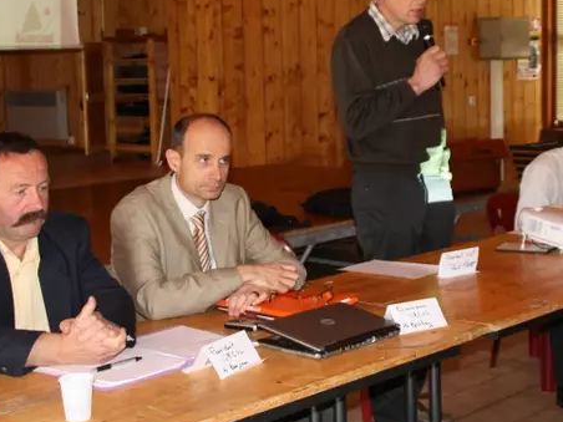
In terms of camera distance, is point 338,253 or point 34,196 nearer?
point 34,196

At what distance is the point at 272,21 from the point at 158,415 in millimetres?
6716

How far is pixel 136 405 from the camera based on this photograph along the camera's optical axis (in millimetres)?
1849

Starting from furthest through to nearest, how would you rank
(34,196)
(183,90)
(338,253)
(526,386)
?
(183,90) → (338,253) → (526,386) → (34,196)

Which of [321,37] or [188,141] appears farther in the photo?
[321,37]

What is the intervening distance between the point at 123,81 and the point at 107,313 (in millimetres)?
6953

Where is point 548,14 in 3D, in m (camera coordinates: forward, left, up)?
(10.74, -2.80, 2.06)

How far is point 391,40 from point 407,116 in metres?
0.26

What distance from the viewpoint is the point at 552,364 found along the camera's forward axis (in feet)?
13.1

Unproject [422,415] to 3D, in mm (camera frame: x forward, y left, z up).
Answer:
(3614, -489, -706)

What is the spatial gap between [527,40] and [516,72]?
1.39 feet

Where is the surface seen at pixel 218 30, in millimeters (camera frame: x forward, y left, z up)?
(7909, 476, 1369)

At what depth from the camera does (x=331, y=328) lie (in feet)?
7.32

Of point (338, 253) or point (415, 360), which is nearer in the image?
point (415, 360)

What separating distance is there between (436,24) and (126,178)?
342cm

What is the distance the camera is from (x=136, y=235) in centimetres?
269

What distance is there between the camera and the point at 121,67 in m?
9.35

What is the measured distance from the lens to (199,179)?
9.01 feet

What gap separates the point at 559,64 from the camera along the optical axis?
10.8 meters

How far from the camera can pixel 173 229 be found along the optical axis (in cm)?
277

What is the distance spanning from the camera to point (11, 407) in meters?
1.87

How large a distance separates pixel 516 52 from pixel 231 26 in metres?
3.41

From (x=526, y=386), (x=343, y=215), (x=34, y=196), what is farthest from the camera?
(x=343, y=215)
